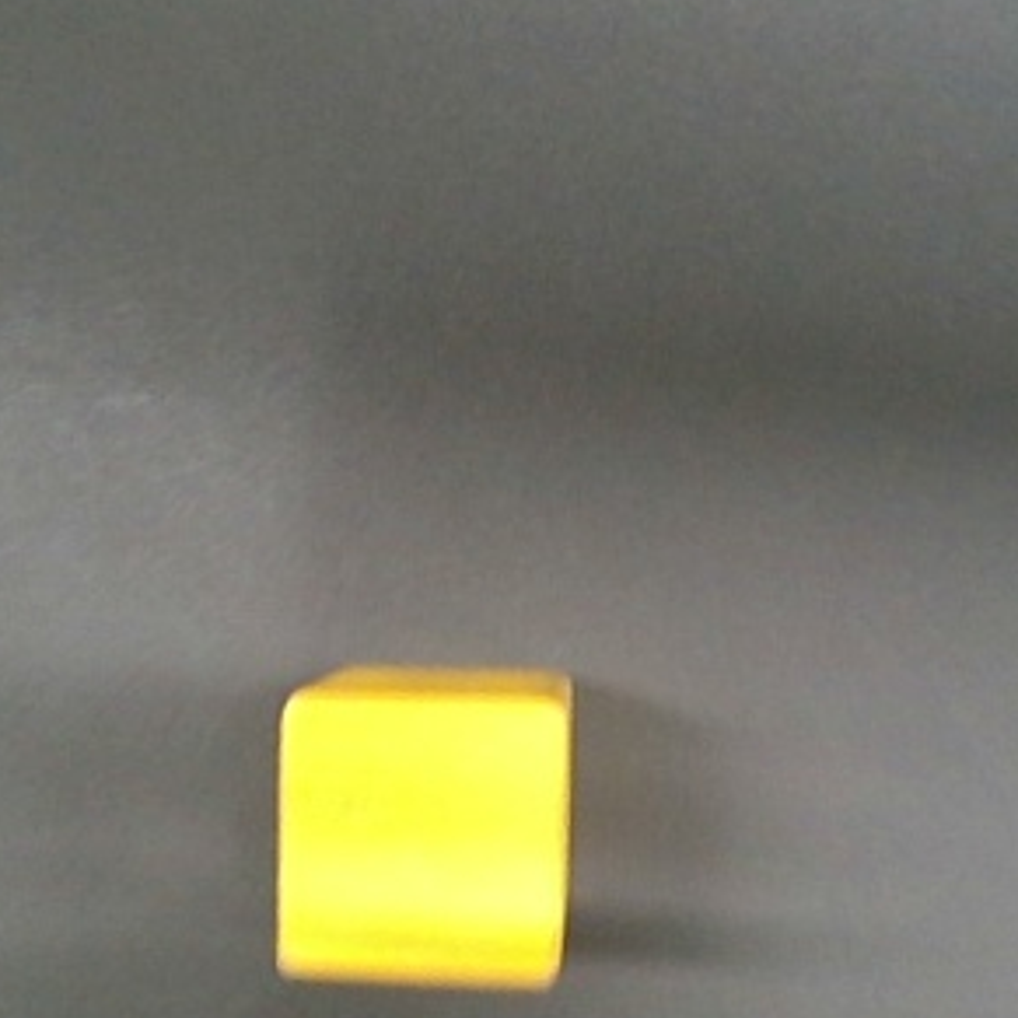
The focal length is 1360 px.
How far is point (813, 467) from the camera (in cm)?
27.7
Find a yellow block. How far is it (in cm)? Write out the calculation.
Pixel: (421, 774)
Opposite edges: (282, 823), (569, 830)
Size in the image = sqrt((569 - 282)^2 + (830 - 823)^2) = 287 px
Real size: about 4.9 cm
Distance = focal length * real size / size in the image = 1360 * 4.9 / 287 = 23.2 cm
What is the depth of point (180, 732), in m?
0.282
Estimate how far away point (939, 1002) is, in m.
0.280
